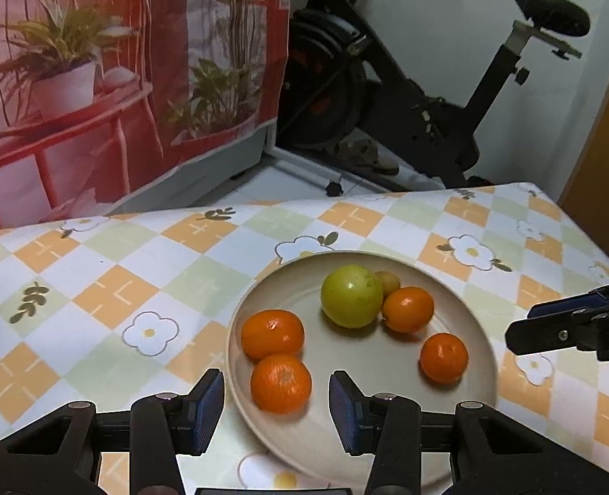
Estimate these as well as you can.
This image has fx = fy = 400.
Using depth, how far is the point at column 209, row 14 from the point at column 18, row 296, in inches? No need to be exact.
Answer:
Approximately 32 in.
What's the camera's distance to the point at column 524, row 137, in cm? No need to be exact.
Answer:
Approximately 122 cm.
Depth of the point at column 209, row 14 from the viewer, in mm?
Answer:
Approximately 829 mm.
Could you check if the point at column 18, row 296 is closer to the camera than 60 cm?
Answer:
Yep.
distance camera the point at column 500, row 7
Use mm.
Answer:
Approximately 1024 mm.
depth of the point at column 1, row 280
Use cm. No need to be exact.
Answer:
Approximately 29 cm.
